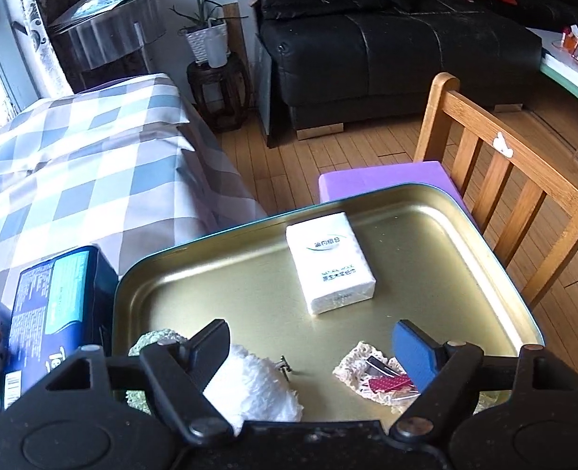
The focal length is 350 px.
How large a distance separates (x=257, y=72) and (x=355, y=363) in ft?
3.58

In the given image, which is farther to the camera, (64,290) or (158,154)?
(158,154)

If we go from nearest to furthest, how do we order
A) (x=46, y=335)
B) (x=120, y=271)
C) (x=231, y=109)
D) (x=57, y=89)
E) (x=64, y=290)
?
(x=46, y=335) < (x=64, y=290) < (x=120, y=271) < (x=57, y=89) < (x=231, y=109)

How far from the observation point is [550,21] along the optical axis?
4.283 feet

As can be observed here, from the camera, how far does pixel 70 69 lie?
0.75 metres

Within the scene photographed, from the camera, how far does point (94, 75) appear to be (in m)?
0.81

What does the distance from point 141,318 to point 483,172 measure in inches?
38.61

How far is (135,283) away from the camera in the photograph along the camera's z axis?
0.29 meters

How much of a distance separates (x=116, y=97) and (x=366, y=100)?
713 millimetres

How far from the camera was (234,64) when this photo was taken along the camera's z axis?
1.05m

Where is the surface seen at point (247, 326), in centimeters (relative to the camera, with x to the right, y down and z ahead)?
(-3.2, 7.0, 26.4)

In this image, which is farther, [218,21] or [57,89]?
[218,21]

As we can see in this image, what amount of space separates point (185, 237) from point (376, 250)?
0.19 m

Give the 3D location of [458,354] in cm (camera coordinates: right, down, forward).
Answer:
(4.4, 3.1, 8.0)

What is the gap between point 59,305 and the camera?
227 mm

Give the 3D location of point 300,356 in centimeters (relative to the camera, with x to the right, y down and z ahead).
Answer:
(0.8, 8.7, 24.2)

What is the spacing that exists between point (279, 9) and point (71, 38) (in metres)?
0.61

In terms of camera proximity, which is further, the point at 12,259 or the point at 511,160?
the point at 12,259

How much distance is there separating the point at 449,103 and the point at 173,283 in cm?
33.6

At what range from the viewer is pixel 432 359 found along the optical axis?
0.09 meters

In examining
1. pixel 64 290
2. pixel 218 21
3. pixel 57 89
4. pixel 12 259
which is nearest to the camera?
pixel 64 290

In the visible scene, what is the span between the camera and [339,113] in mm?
1030

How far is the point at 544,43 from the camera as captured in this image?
3.188ft
